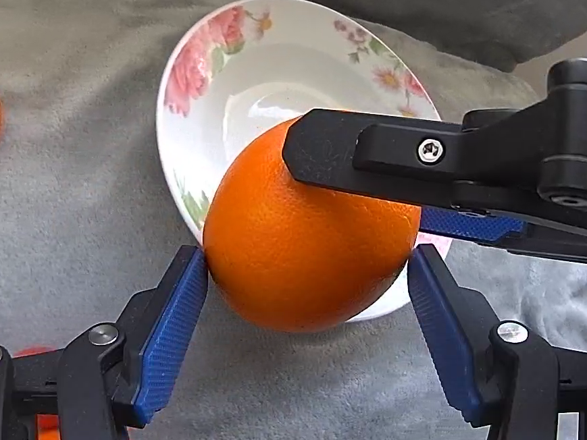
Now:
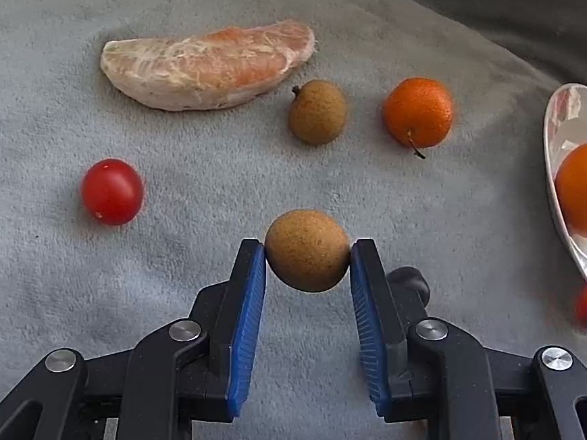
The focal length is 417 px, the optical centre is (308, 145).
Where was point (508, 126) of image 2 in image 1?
[137, 85]
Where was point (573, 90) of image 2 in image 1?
[256, 7]
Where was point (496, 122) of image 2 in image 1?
[113, 85]
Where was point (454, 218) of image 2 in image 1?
[33, 237]
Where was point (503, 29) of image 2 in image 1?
out of view
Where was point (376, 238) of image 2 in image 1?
out of view
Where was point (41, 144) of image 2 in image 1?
out of view
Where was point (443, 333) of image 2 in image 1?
on the gripper
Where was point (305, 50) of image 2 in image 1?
out of view
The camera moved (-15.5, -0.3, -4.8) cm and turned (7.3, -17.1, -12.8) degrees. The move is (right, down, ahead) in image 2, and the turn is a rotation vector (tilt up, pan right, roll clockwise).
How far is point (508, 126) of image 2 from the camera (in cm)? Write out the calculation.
Match in image 1: (137, 85)
Lens distortion: too large to triangulate
Depth by eye ≈ 26.0 cm
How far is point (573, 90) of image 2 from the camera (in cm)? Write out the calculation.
Match in image 1: (256, 7)
Lens distortion: too large to triangulate
Depth by eye ≈ 27.0 cm
